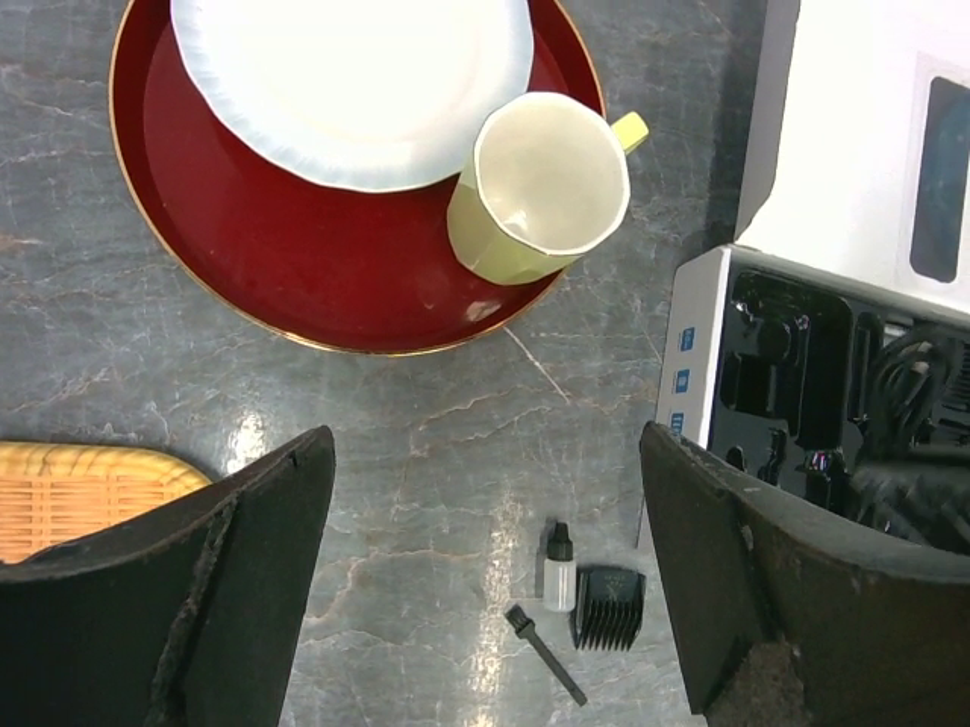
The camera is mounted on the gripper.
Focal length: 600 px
So how far away from us is the black comb attachment at 608,617 in this picture? No need to be exact. Use a full sentence.
=> The z-distance from the camera to the black comb attachment at 608,617 is 389 millimeters.
To pick up the black comb attachment at 608,617, how wide is it across? No need to be exact. Use a full sentence.
=> The real width of the black comb attachment at 608,617 is roughly 46 millimeters.
What is the distance between the red plate at 344,271 and the yellow mug at 553,165, measured point to point? No need to be exact. Use a full sentence.
=> A straight line from the red plate at 344,271 to the yellow mug at 553,165 would be 145 millimeters long.
In this picture, how far from the camera is the white plate at 358,94? No need to be exact. Use a full sentence.
=> The distance between the camera and the white plate at 358,94 comes out to 364 millimeters.
I need the actual distance from the white plate at 358,94 to the black comb attachment at 608,617, not the on-screen one. No need to be exact. Use a full sentence.
=> Going straight from the white plate at 358,94 to the black comb attachment at 608,617 covers 369 millimeters.
Depth of the yellow mug at 553,165 from the viewer? No need to be exact. Use a full sentence.
=> The yellow mug at 553,165 has a depth from the camera of 321 millimeters.
